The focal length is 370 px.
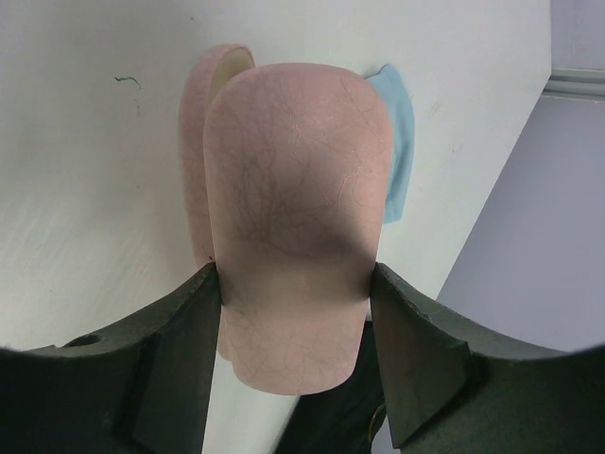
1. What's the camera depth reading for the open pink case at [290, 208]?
About 114 millimeters.
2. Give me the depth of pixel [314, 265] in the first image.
Roughly 122 millimeters from the viewpoint.
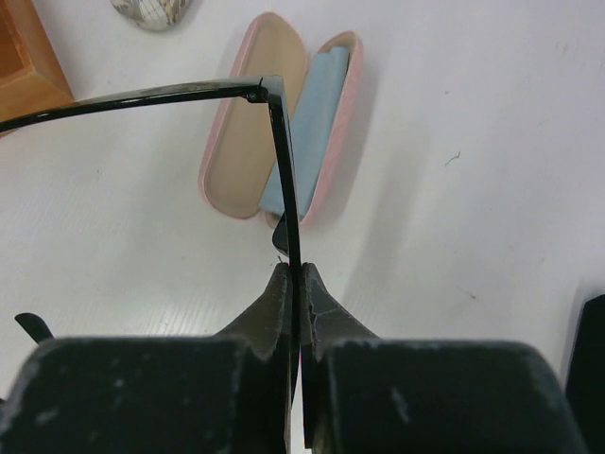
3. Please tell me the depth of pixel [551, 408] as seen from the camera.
It's roughly 31 millimeters from the lens.
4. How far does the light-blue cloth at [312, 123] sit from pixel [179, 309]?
My estimate is 178 millimeters.
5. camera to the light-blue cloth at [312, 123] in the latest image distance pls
It's about 282 millimeters away.
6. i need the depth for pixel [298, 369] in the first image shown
It's 134 millimeters away.
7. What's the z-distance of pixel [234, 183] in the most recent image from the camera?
I'd estimate 271 millimeters.
